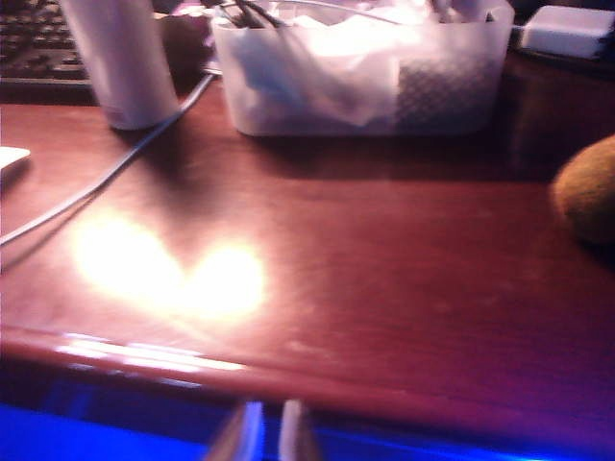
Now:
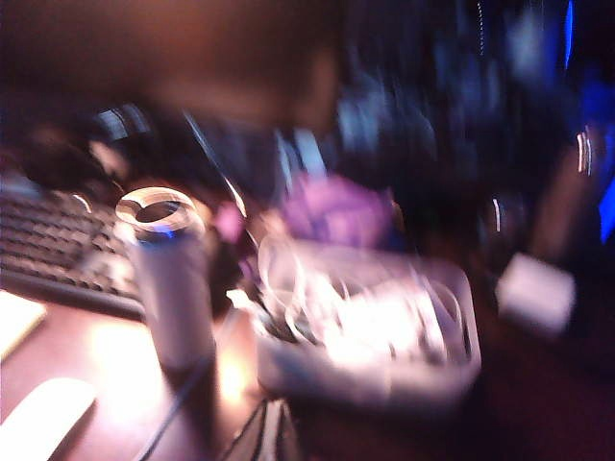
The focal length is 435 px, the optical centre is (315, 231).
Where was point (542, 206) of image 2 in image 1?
out of view
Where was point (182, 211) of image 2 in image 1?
out of view
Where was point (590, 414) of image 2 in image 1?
out of view
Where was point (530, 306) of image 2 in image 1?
[562, 36]
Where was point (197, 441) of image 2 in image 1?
[160, 178]
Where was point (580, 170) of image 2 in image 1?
out of view
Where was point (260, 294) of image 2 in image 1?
[219, 2]
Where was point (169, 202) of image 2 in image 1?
out of view
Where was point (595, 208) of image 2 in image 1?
out of view
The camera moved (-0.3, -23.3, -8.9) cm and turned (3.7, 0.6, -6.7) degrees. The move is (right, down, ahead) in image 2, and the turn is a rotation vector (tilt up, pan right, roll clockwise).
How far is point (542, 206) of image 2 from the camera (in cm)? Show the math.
Match in image 1: out of view, so can't triangulate
Depth by eye ≈ 60.7 cm
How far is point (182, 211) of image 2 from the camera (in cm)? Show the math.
Match in image 1: out of view, so can't triangulate
Depth by eye ≈ 39.2 cm
